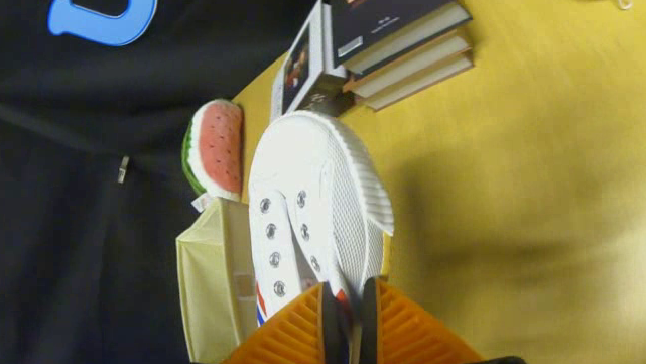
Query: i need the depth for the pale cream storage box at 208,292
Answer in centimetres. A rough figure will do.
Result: 50 centimetres
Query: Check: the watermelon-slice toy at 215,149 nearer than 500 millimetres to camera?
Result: nope
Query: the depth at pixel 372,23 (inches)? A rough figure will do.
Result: 13 inches
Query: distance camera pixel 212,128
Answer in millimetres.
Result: 711 millimetres
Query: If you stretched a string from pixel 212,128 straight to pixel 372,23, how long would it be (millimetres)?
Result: 495 millimetres
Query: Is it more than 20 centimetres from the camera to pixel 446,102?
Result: yep
